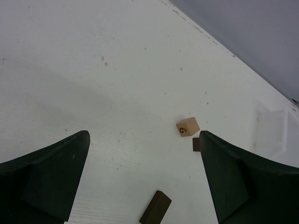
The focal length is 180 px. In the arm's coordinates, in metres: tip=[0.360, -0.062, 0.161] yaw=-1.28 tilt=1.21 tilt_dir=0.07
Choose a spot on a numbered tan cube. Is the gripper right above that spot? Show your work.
Numbered tan cube: at (188, 127)
Where the gripper would land: (91, 156)
Offset right in the image ~ 0.175 m
Offset up in the image ~ 0.062 m
Image right, in the arm's axes = (cos(yaw), sin(yaw)) = (cos(-1.28), sin(-1.28)) = (0.287, -0.958)
Image up, in the arm's axes = (-sin(yaw), cos(yaw)) = (0.958, 0.287)
Move = offset right * image right + offset up * image up = 0.175 * (0.287, -0.958) + 0.062 * (0.958, 0.287) = (0.110, -0.150) m
New position = tip + move = (0.360, -0.062) + (0.110, -0.150) = (0.470, -0.212) m
Distance to move = sqrt(0.110**2 + (-0.150)**2) = 0.186 m
Lined up (within 0.02 m)? 0.186 >= 0.02, so no
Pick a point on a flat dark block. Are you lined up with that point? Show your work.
Flat dark block: at (155, 207)
Where the gripper would land: (91, 156)
Offset right in the image ~ 0.114 m
Offset up in the image ~ -0.081 m
Image right, in the arm's axes = (cos(yaw), sin(yaw)) = (cos(-1.28), sin(-1.28)) = (0.287, -0.958)
Image up, in the arm's axes = (-sin(yaw), cos(yaw)) = (0.958, 0.287)
Move = offset right * image right + offset up * image up = 0.114 * (0.287, -0.958) + (-0.081) * (0.958, 0.287) = (-0.045, -0.132) m
New position = tip + move = (0.360, -0.062) + (-0.045, -0.132) = (0.315, -0.194) m
Distance to move = sqrt((-0.045)**2 + (-0.132)**2) = 0.139 m
Lined up (within 0.02 m)? 0.139 >= 0.02, so no
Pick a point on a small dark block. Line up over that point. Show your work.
Small dark block: at (195, 144)
Where the gripper would land: (91, 156)
Offset right in the image ~ 0.221 m
Offset up in the image ~ 0.035 m
Image right, in the arm's axes = (cos(yaw), sin(yaw)) = (cos(-1.28), sin(-1.28)) = (0.287, -0.958)
Image up, in the arm's axes = (-sin(yaw), cos(yaw)) = (0.958, 0.287)
Move = offset right * image right + offset up * image up = 0.221 * (0.287, -0.958) + 0.035 * (0.958, 0.287) = (0.097, -0.202) m
New position = tip + move = (0.360, -0.062) + (0.097, -0.202) = (0.457, -0.264) m
Distance to move = sqrt(0.097**2 + (-0.202)**2) = 0.224 m
Already lined up (within 0.02 m)? 0.224 >= 0.02, so no
